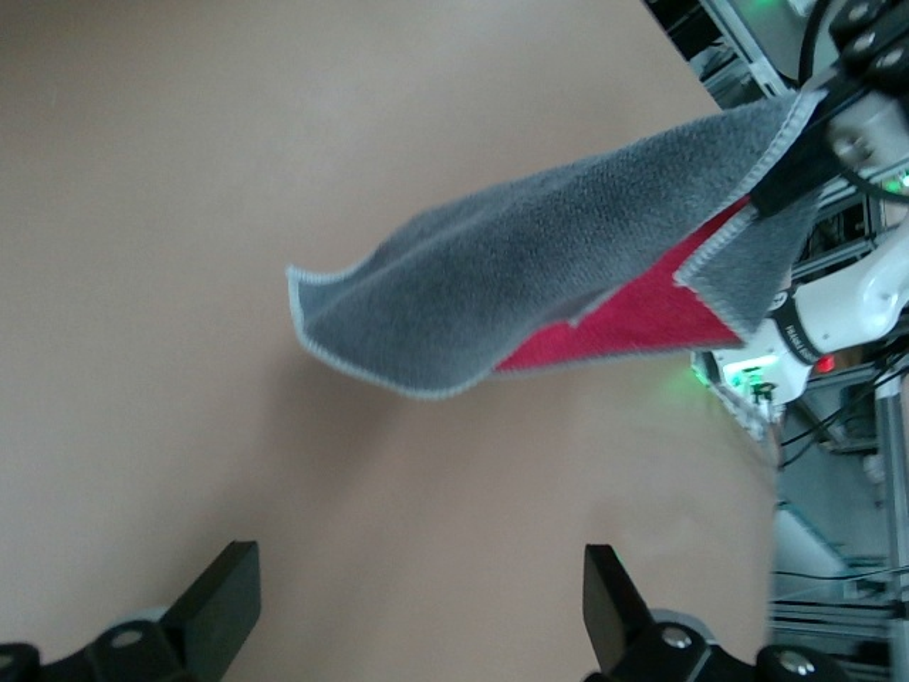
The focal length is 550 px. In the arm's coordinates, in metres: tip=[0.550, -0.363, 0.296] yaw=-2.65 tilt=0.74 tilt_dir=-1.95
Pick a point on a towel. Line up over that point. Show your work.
Towel: at (635, 249)
Where the gripper would land: (207, 557)
Offset right in the picture ≈ 0.095 m
Offset up in the picture ≈ 0.125 m
Picture right, in the arm's axes = (cos(yaw), sin(yaw)) = (cos(-2.65), sin(-2.65)) = (-0.882, -0.472)
Picture up, in the arm's axes = (-sin(yaw), cos(yaw)) = (0.472, -0.882)
Move = offset right * picture right + offset up * picture up = 0.095 * (-0.882, -0.472) + 0.125 * (0.472, -0.882) = (-0.025, -0.155) m
Goal = tip + move = (0.550, -0.363) + (-0.025, -0.155) = (0.525, -0.518) m
Distance to move = sqrt((-0.025)^2 + (-0.155)^2) = 0.157 m
Lined up to begin with (within 0.02 m)? 0.157 >= 0.02, so no
